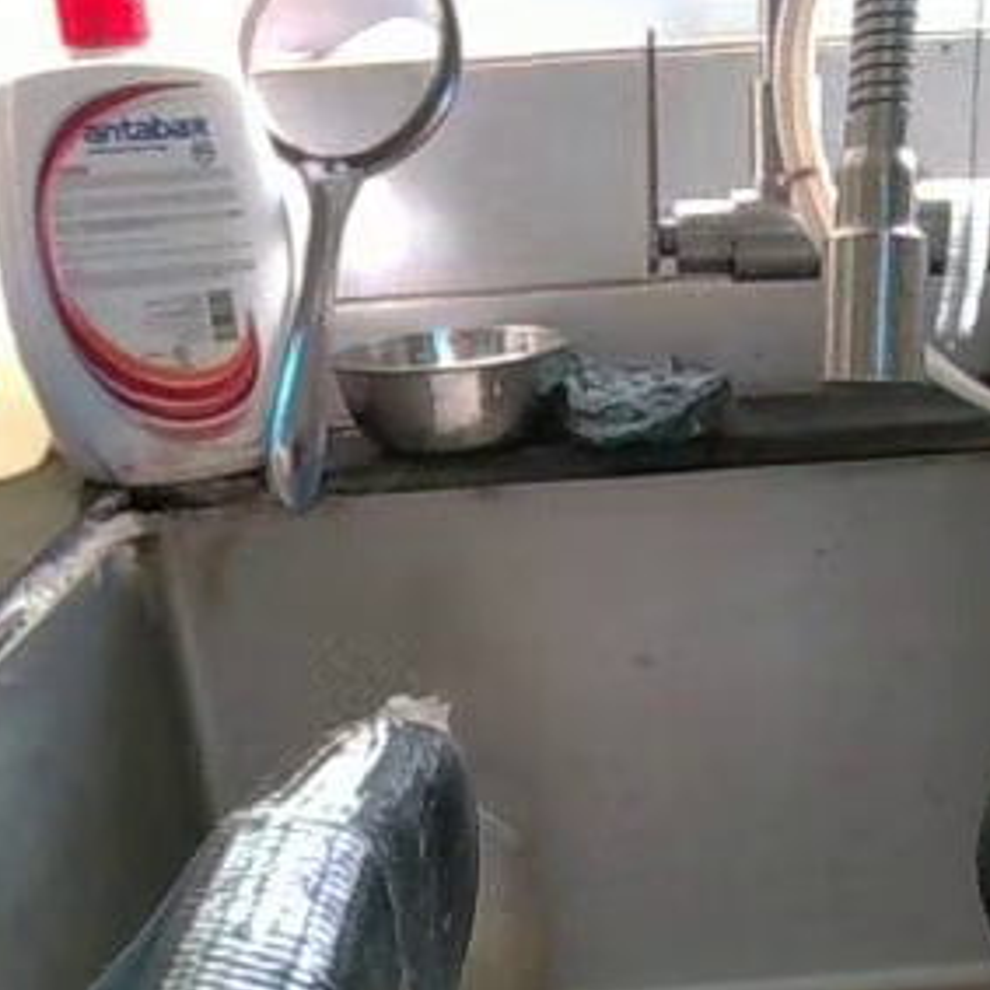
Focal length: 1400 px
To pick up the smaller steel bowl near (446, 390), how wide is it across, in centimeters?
7.2cm.
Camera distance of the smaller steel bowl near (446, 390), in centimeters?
47.1cm.
